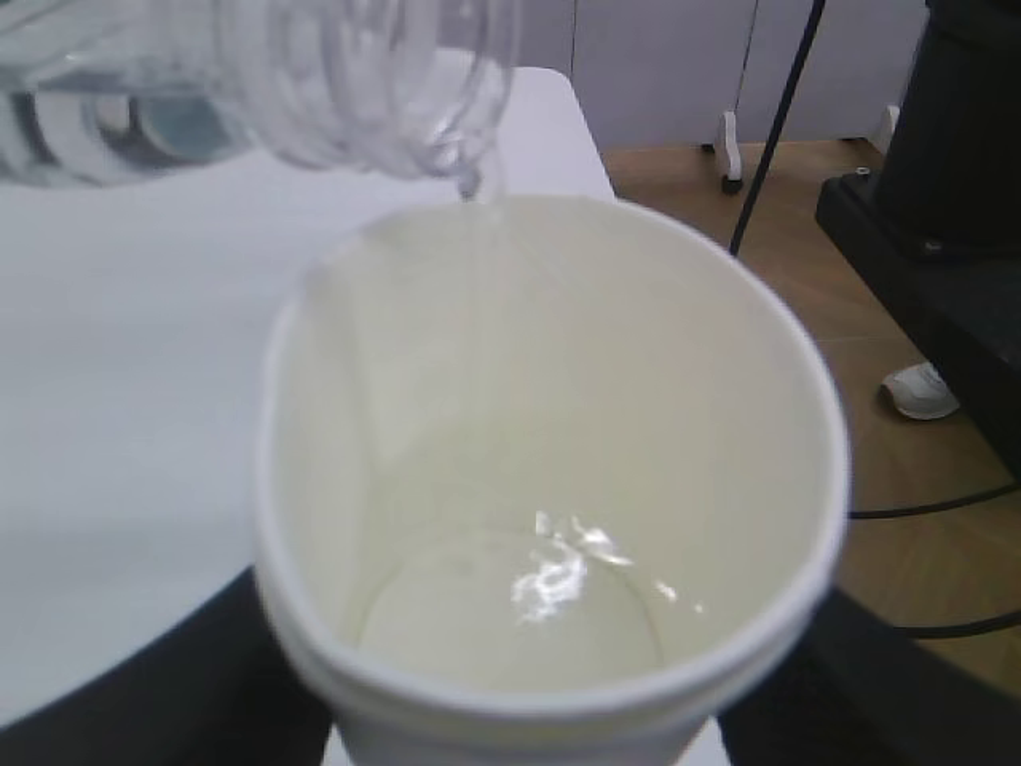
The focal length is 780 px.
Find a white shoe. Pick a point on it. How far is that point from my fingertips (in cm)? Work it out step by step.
Where the fingertips would meet: pixel (525, 564), depth ≈ 12.0 cm
White shoe: pixel (919, 394), depth ≈ 143.3 cm
Ahead = object depth - fingertip depth = 143.3 - 12.0 = 131.3 cm
Right of the fingertips ≈ 73.8 cm
Down from the fingertips ≈ 3.6 cm
Distance = sqrt(ahead^2 + right^2 + down^2) = sqrt(131.3^2 + 73.8^2 + 3.6^2) = 150.7 cm
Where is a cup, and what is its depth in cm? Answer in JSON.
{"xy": [551, 503], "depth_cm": 14.2}
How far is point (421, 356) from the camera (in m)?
0.119
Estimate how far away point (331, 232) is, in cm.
43.7
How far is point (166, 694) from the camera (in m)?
0.071
